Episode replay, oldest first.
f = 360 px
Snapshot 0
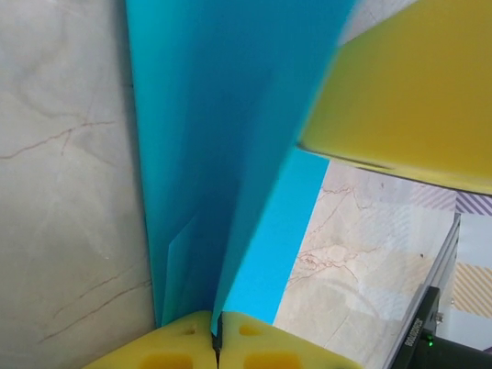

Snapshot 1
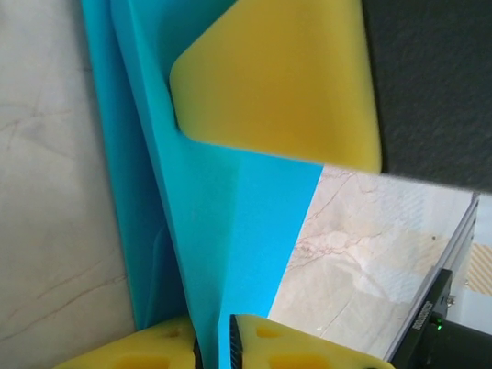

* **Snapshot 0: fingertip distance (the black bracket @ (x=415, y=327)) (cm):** 33
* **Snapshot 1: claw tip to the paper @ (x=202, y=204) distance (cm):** 3
